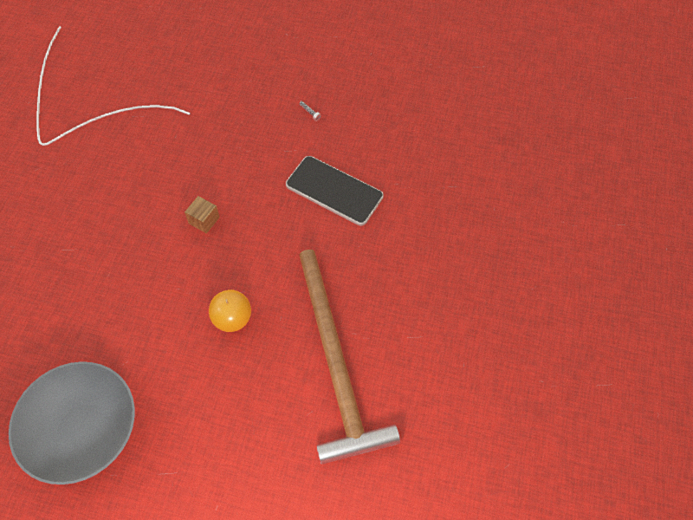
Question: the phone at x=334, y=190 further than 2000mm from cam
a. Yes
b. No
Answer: b

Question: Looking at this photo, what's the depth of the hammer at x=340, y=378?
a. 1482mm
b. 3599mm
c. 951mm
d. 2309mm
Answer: c

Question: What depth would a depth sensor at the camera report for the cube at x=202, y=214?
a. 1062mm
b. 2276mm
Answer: a

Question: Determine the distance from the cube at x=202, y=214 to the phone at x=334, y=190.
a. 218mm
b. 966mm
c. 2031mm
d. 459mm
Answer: a

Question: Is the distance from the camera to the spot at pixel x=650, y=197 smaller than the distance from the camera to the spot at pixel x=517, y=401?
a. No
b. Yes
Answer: a

